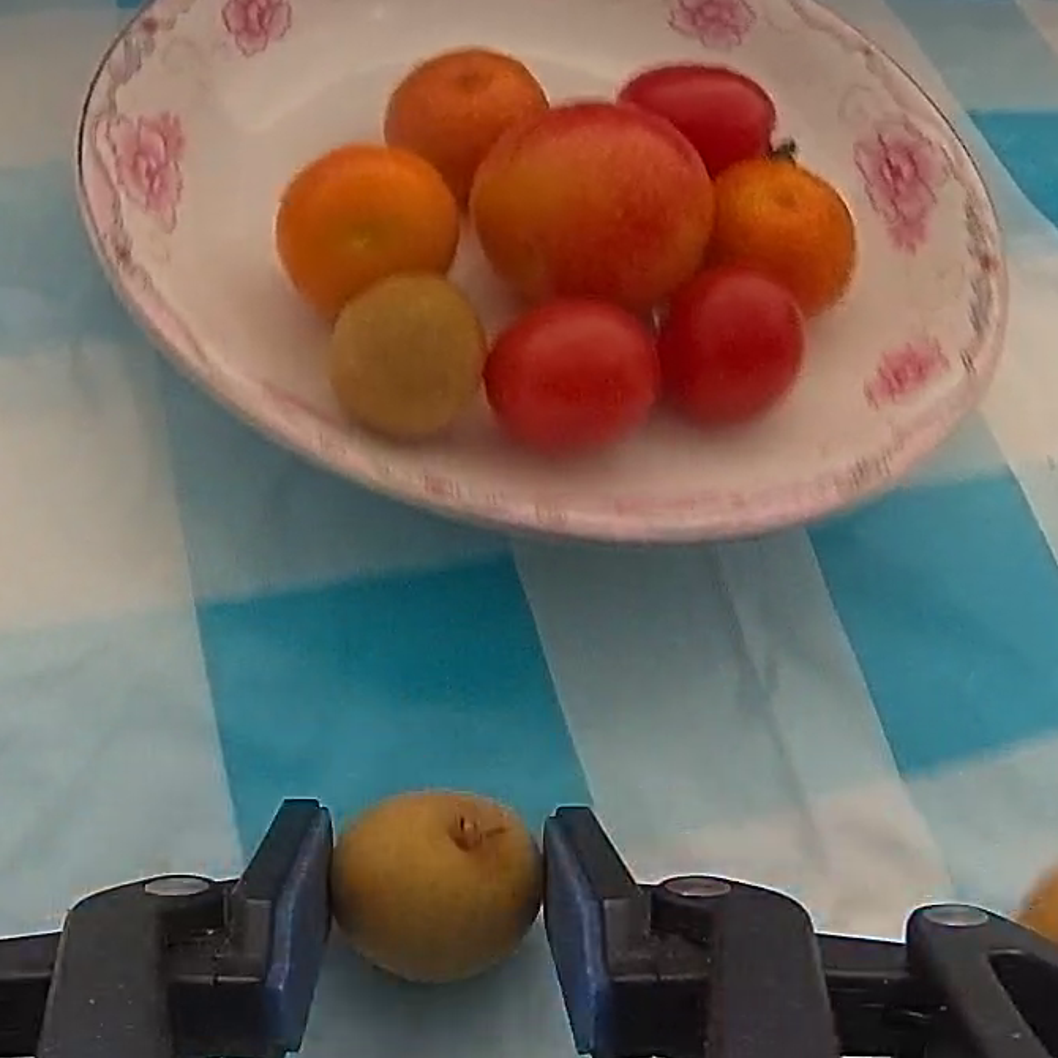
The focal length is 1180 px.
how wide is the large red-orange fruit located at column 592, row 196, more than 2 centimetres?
yes
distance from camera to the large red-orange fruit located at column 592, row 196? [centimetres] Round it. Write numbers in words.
twenty centimetres
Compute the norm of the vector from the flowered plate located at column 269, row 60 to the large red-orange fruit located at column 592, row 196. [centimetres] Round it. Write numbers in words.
nine centimetres
